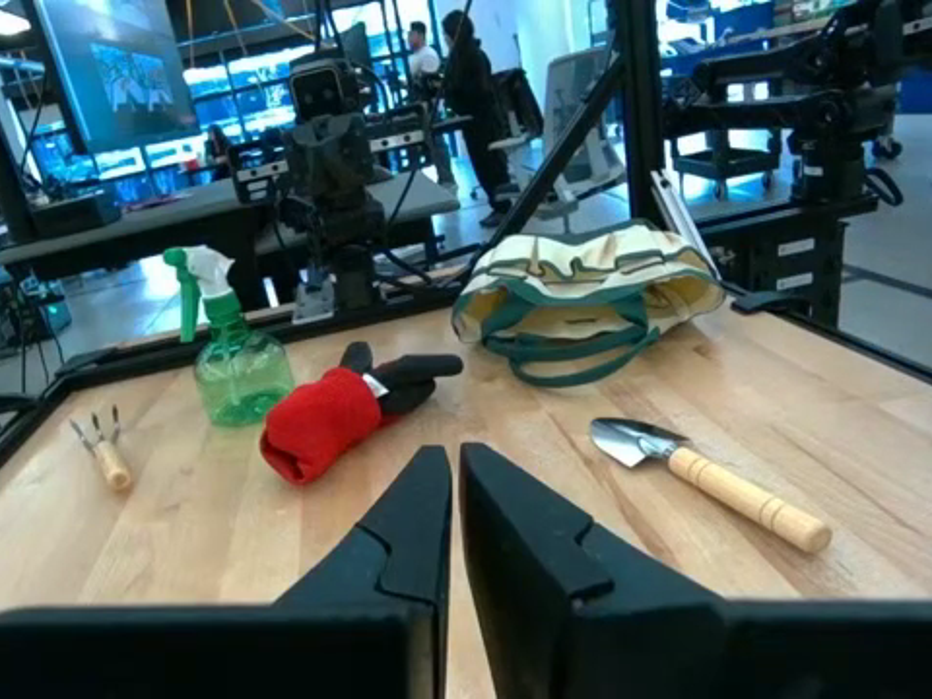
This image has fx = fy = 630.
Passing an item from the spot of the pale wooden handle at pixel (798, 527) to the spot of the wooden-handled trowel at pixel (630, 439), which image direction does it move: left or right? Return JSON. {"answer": "left"}
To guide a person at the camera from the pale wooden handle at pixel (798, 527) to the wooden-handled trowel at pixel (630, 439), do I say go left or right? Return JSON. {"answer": "left"}
